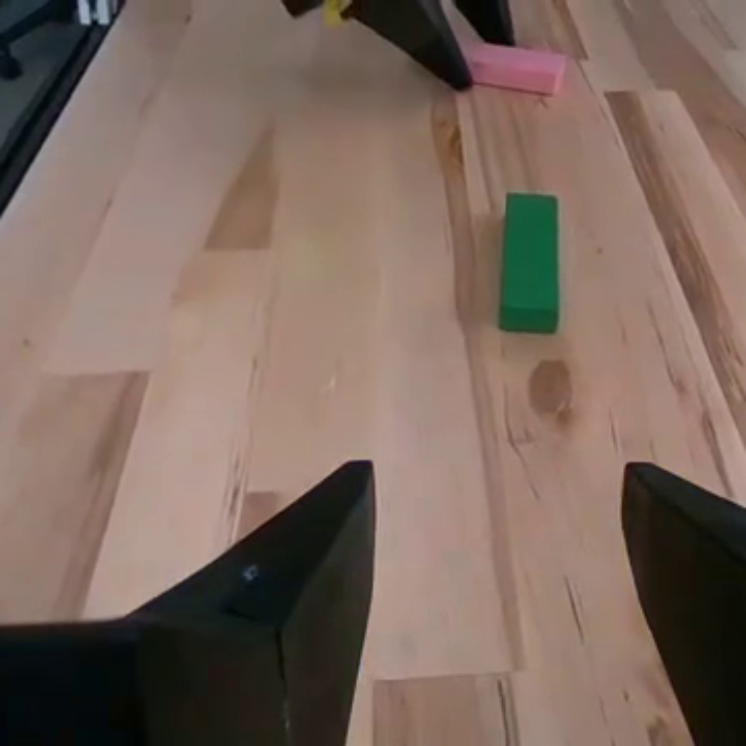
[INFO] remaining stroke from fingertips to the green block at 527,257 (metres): 0.188
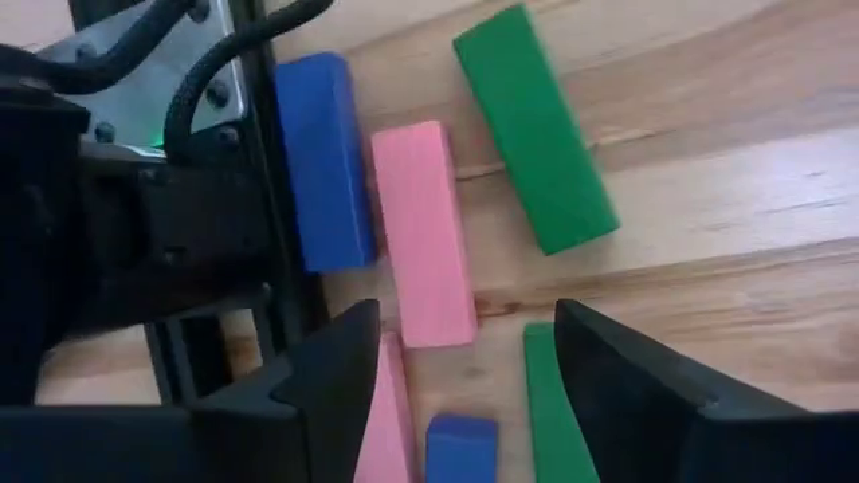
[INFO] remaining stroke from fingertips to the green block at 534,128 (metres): 0.054
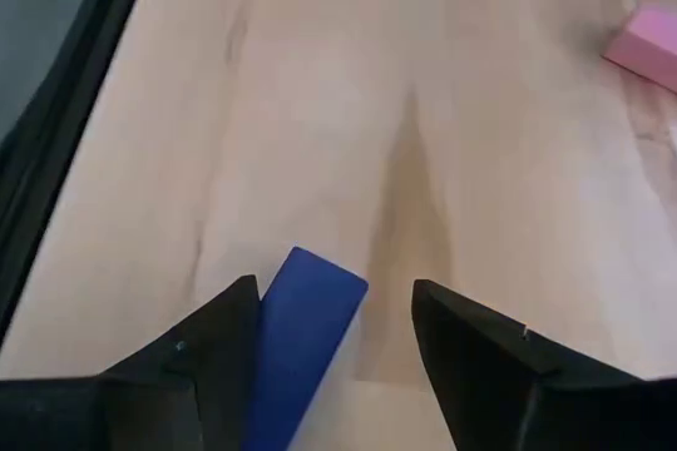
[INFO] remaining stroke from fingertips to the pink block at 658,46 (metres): 0.083
